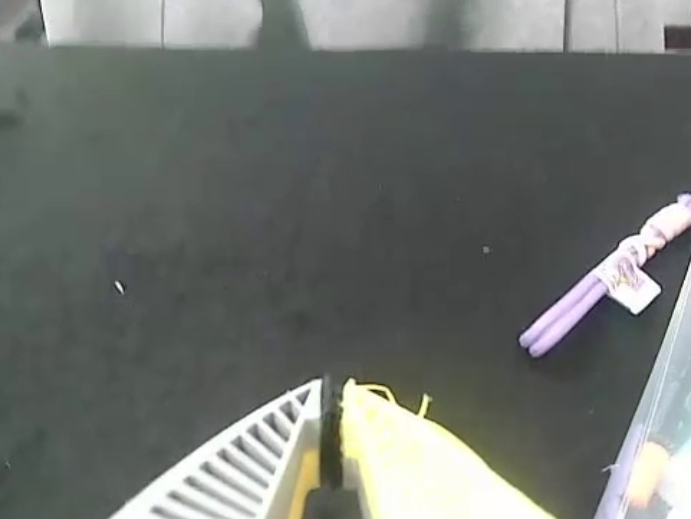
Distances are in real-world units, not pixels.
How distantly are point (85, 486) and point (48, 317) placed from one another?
0.325ft

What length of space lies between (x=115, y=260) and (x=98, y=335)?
0.163 ft

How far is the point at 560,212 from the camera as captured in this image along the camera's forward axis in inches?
14.91

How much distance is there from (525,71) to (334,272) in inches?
8.86

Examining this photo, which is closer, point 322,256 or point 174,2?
point 322,256

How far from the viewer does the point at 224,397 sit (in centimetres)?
31.5

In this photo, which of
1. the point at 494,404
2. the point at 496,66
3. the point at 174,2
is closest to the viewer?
the point at 494,404

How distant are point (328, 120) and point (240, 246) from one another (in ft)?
0.395

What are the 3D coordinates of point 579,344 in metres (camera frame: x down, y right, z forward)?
(0.042, 0.116, 0.323)

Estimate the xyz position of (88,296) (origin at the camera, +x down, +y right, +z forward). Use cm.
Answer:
(2.0, -13.8, 35.7)

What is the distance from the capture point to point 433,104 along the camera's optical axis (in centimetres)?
44.7

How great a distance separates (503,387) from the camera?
31.2cm

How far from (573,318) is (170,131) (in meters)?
0.286

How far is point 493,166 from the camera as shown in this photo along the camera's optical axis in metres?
0.406

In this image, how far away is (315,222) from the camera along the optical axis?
1.258ft

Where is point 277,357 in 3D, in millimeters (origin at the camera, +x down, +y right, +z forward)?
(49, -34, 328)

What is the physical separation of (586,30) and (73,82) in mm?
457

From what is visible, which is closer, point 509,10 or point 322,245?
point 322,245

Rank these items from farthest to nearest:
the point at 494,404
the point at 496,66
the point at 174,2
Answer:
the point at 174,2, the point at 496,66, the point at 494,404

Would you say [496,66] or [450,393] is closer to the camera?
[450,393]

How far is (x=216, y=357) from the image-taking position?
33.0cm

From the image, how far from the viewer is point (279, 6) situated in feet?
2.160

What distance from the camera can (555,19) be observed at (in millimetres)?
597
